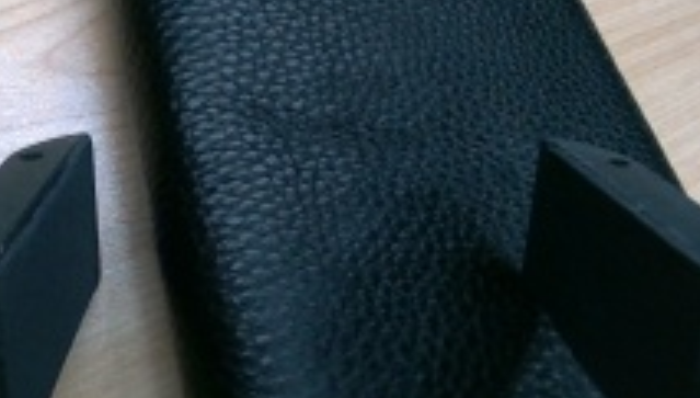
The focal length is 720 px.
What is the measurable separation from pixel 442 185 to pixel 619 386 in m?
0.04

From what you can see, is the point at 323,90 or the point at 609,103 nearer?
the point at 323,90

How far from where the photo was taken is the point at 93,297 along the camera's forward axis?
0.10m

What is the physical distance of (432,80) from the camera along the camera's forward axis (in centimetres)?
12.1

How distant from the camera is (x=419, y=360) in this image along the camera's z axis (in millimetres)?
95

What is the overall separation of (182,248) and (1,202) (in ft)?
0.09

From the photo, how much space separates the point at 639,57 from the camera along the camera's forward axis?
0.600 feet

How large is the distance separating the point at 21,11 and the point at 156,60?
0.03 meters

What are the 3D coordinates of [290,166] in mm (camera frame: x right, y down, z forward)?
(-9, -5, 99)

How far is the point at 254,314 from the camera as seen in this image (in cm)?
8.8

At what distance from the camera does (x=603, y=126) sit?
13.6 centimetres

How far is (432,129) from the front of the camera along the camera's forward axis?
0.377 ft

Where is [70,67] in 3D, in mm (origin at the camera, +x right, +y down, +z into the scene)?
(-48, -22, 115)

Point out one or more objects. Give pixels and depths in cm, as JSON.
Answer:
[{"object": "wallet", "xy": [340, 80], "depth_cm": 11.1}]

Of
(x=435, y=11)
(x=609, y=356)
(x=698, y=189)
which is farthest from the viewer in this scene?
(x=698, y=189)

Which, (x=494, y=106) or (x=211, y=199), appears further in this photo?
(x=494, y=106)

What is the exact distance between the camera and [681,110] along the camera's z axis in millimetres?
180
